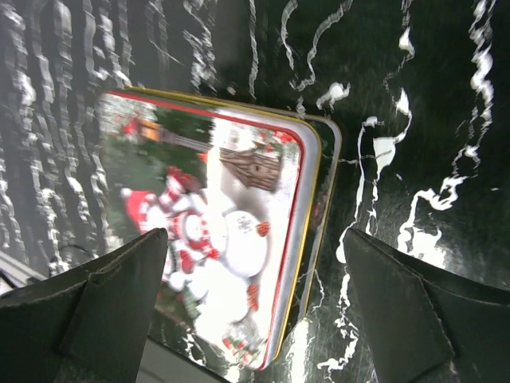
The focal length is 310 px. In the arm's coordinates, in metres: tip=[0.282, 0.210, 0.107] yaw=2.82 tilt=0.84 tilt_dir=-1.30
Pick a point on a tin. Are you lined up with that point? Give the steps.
Tin: at (217, 175)
Going straight down, the gripper lands at: (281, 221)
Offset right in the picture ≈ -0.042 m
Offset up in the picture ≈ 0.023 m
Picture right, in the arm's axes = (cos(yaw), sin(yaw)) = (cos(2.82), sin(2.82)) = (-0.949, 0.316)
Picture up, in the arm's axes = (-sin(yaw), cos(yaw)) = (-0.316, -0.949)
Move = offset right * picture right + offset up * picture up = -0.042 * (-0.949, 0.316) + 0.023 * (-0.316, -0.949) = (0.033, -0.035) m
New position = tip + move = (0.282, 0.210) + (0.033, -0.035) = (0.315, 0.175) m
Length of the move = sqrt(0.033^2 + (-0.035)^2) = 0.048 m
Lined up (within 0.02 m)? 0.048 >= 0.02, so no
